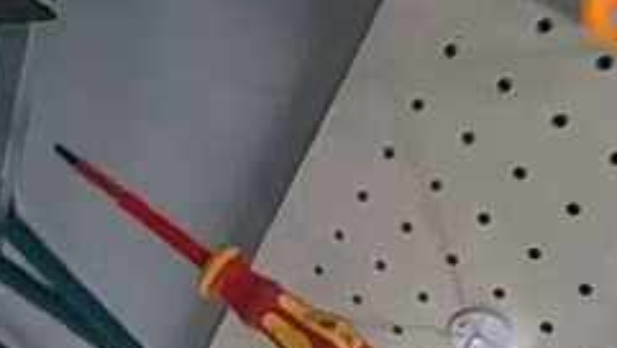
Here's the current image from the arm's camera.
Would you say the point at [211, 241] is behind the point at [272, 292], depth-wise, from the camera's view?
Yes.
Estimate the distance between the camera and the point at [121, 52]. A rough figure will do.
The camera is 381 mm from the point at [121, 52].
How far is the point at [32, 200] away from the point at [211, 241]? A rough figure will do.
approx 185 mm
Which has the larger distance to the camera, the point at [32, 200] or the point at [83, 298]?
The point at [32, 200] is deeper.
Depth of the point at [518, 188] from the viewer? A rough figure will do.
I'd estimate 256 mm.
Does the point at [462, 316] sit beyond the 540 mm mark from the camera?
No.
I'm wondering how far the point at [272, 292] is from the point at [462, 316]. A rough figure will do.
About 111 mm, straight-line.
